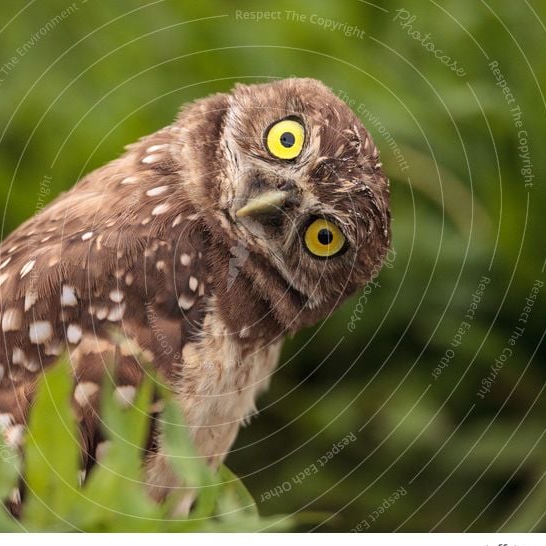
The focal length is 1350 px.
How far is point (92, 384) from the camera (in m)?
0.383
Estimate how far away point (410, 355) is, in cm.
46.8
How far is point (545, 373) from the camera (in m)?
0.463
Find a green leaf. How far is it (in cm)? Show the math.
Position in the image: (51, 450)
Edge pixels: (47, 526), (59, 360)
Apparent span = sqrt((59 - 47)^2 + (526 - 360)^2) = 166 px
Real span: about 4.4 cm
Distance from the camera = focal length * real span / apparent span = 1350 * 4.4 / 166 = 35.8 cm
